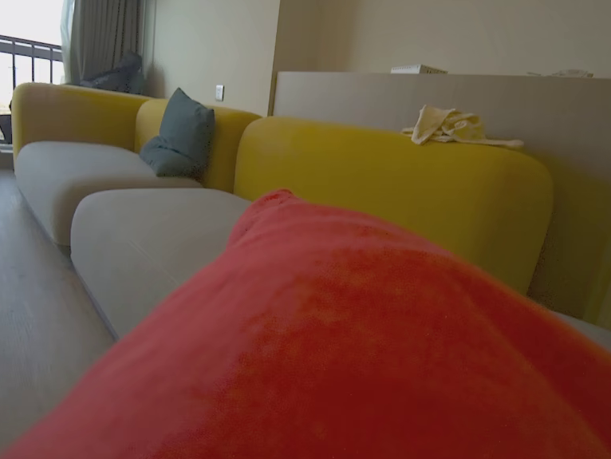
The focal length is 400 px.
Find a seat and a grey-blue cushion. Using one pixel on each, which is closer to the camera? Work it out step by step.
Seat: pixel (147, 240), depth ≈ 91.4 cm
Grey-blue cushion: pixel (179, 135), depth ≈ 163.7 cm
Depths: 91.4 < 163.7
Answer: seat
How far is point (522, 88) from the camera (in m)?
1.055
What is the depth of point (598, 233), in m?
0.938
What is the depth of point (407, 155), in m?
1.001
